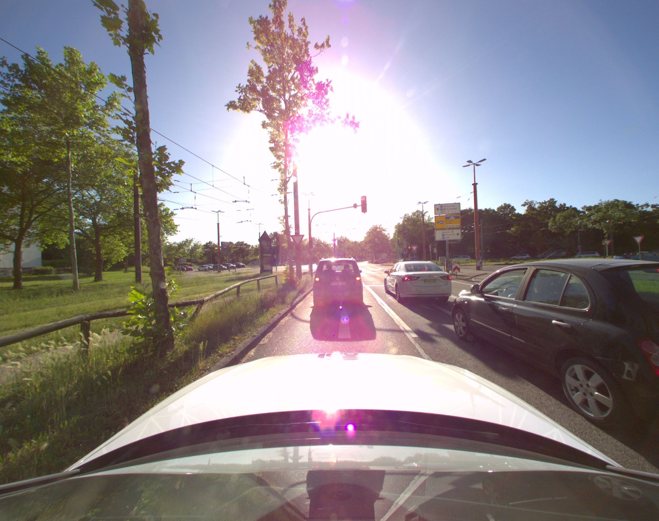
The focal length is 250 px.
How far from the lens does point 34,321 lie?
6.56 meters

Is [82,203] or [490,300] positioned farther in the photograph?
[82,203]

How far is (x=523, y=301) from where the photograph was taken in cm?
324

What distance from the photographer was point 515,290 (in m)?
3.36

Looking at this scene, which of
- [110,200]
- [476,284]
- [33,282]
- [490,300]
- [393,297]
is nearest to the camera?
[490,300]

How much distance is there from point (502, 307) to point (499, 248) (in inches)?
2839

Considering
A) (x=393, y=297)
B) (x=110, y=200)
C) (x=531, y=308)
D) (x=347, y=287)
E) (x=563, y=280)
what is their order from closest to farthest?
(x=563, y=280), (x=531, y=308), (x=347, y=287), (x=393, y=297), (x=110, y=200)

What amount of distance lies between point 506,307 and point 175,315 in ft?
16.0

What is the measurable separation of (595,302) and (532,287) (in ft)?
3.03

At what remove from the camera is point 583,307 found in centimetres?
235

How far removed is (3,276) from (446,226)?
48483 mm

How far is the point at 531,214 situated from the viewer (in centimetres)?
6084

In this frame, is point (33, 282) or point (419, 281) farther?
point (33, 282)

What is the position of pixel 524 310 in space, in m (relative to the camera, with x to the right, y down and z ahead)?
(2.47, 0.63, 3.09)

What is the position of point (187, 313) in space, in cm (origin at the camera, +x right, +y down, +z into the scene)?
(-218, 80, 387)

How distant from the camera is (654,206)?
160ft

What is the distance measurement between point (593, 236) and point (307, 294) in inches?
2888

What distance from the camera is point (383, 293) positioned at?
36.6 feet

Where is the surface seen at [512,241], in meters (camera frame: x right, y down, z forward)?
(47.18, -4.80, 62.83)

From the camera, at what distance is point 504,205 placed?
66212 millimetres

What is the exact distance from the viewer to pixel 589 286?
96.7 inches

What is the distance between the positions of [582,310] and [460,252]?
242ft

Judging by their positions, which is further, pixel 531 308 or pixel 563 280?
pixel 531 308
